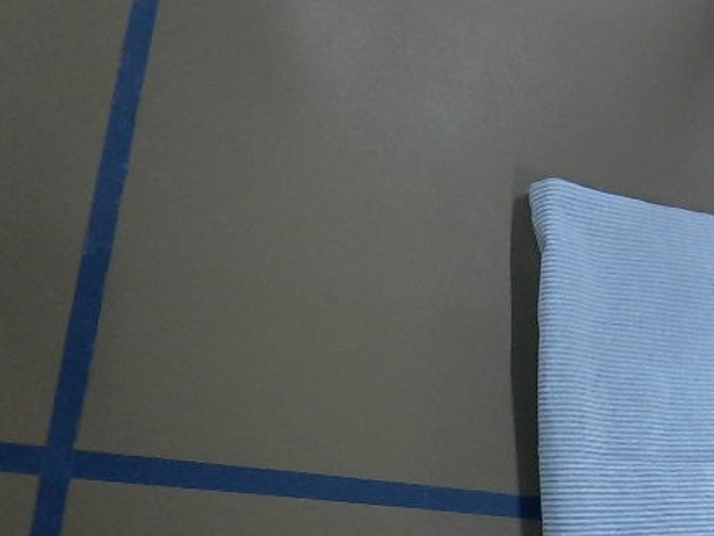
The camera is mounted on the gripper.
1. Point [147, 227] is it farther from camera than point [319, 72]?
no
2. What's the camera depth reading for point [69, 409], in metres? Tell me briefly.
It's 0.274 metres away.
3. Say how far point [370, 479] is from point [417, 473]. Answer in metres. Tell me briefly.
It comes to 0.021 metres.
